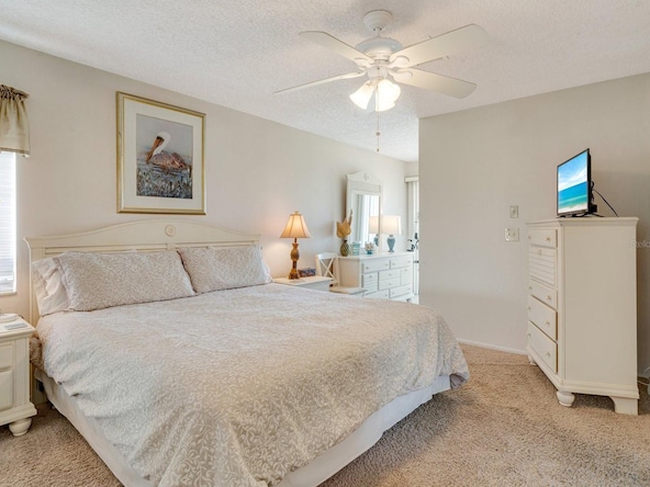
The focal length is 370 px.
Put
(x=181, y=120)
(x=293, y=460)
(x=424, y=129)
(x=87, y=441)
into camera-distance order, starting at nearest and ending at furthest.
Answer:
1. (x=293, y=460)
2. (x=87, y=441)
3. (x=181, y=120)
4. (x=424, y=129)

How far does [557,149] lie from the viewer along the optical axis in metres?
3.35

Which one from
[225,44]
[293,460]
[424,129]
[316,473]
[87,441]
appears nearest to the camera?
[293,460]

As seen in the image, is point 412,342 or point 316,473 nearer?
point 316,473

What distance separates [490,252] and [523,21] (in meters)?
2.13

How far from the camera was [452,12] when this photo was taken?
6.88 ft

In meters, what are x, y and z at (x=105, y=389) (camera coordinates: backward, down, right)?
(-1.55, 0.61, -0.92)

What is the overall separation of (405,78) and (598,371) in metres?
2.22

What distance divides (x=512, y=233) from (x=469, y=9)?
217cm

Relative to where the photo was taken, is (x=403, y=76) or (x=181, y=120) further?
(x=181, y=120)

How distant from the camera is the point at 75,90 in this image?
271 cm

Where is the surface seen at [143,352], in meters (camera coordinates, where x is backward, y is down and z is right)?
(-1.53, 0.45, -0.75)

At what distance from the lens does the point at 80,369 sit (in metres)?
1.74

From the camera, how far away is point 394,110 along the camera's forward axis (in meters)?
3.79

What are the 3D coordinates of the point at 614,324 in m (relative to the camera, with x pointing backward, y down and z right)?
(-2.39, 0.51, 1.84)

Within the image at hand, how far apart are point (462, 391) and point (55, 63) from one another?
3744mm

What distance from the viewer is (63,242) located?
259 centimetres

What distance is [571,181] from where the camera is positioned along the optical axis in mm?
2770

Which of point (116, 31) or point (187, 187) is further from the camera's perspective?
point (187, 187)

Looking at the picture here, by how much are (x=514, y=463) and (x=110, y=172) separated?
10.8 ft

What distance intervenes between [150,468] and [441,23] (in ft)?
8.54

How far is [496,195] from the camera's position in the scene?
12.1 feet

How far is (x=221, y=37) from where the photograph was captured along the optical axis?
2.36m
